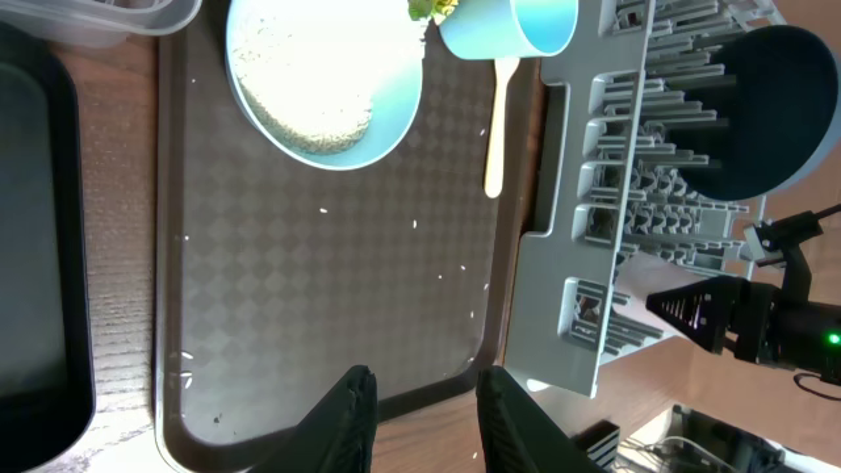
### What lateral offset do the fingertips have to make up to be aligned with the black tray near (45,330) (m)? Tell me briefly.
0.187 m to the left or so.

### lateral/vertical alignment correction for the bowl near (396,99)
Use m. Answer in a sentence.
Shift it 0.018 m to the left and 0.030 m up.

### Report the depth value at the black tray near (45,330). Use m. Tell me briefly.
Roughly 0.210 m from the viewpoint.

### depth from camera for the bowl near (396,99)
Use m. Answer in a sentence.
The depth is 0.282 m.

